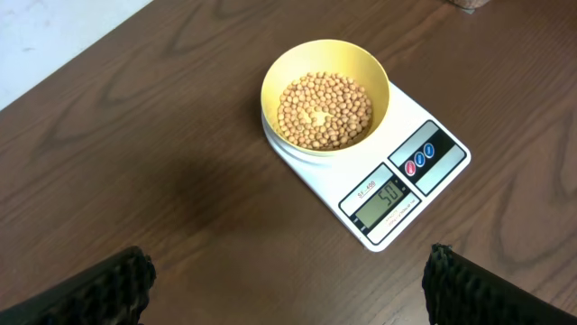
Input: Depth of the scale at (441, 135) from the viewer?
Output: 12.3 inches
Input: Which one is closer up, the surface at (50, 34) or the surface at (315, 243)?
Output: The surface at (315, 243)
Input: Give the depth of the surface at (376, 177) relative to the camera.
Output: 11.9 inches
